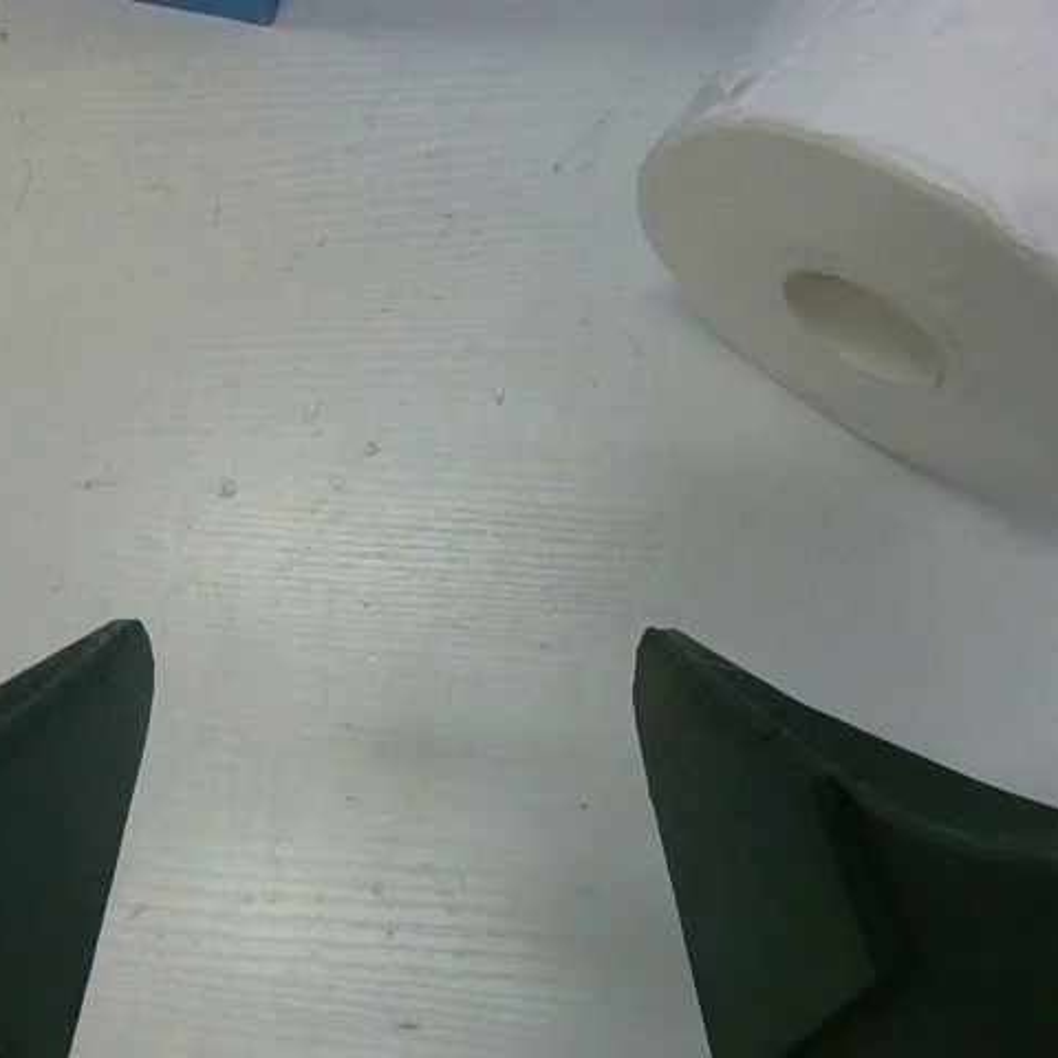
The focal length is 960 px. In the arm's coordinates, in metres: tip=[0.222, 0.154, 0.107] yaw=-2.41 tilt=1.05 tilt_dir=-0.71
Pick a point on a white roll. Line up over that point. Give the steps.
White roll: pixel (977, 208)
Spot straight below the gripper: (481, 661)
Error right in the image: about 0.089 m
Error up in the image: about 0.064 m
Image right, in the arm's axes = (cos(yaw), sin(yaw)) = (cos(-2.41), sin(-2.41)) = (-0.744, -0.668)
Image up, in the arm's axes = (-sin(yaw), cos(yaw)) = (0.668, -0.744)
Move = error right * image right + error up * image up = 0.089 * (-0.744, -0.668) + 0.064 * (0.668, -0.744) = (-0.023, -0.107) m
Goal = tip + move = (0.222, 0.154) + (-0.023, -0.107) = (0.199, 0.047) m
Distance to move = sqrt((-0.023)^2 + (-0.107)^2) = 0.109 m
Lined up already (within 0.02 m)? 0.109 >= 0.02, so no
